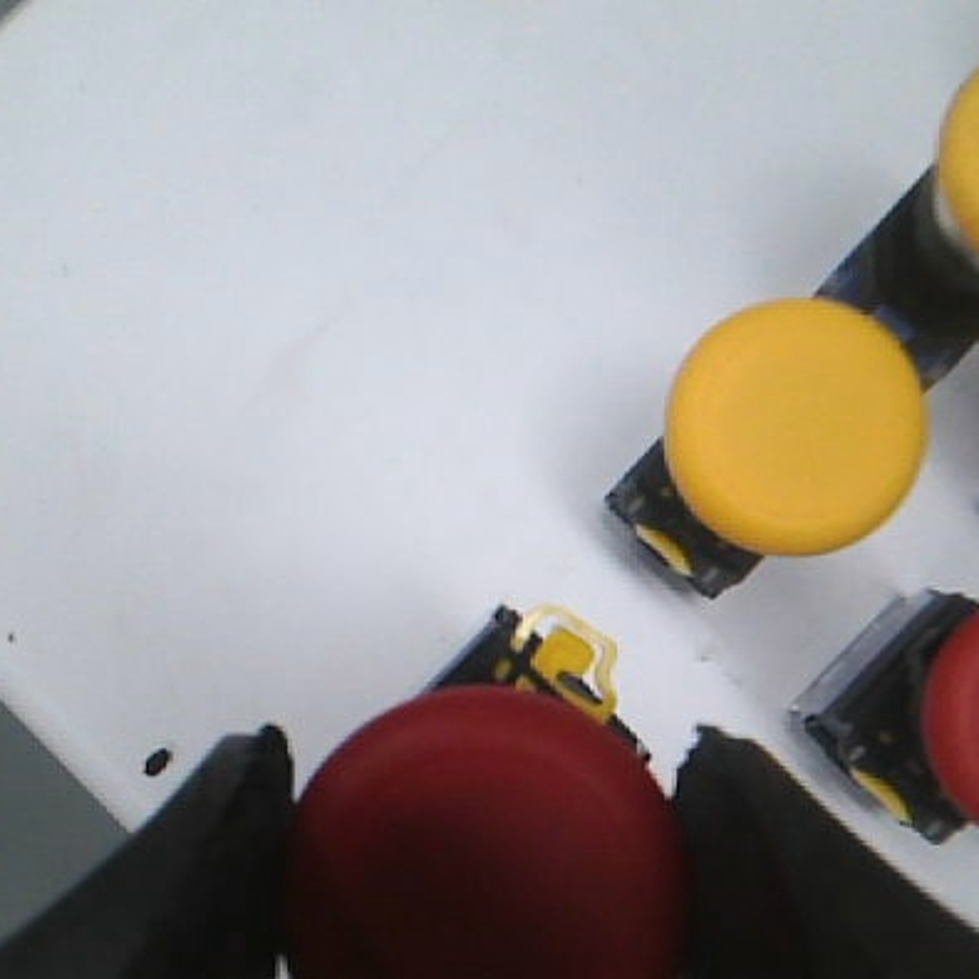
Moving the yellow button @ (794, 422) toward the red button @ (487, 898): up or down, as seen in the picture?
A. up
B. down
B. down
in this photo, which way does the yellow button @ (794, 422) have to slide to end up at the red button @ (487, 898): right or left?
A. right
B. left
B. left
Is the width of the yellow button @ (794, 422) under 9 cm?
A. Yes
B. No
A. Yes
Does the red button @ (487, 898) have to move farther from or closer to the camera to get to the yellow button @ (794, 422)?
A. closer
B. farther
B. farther
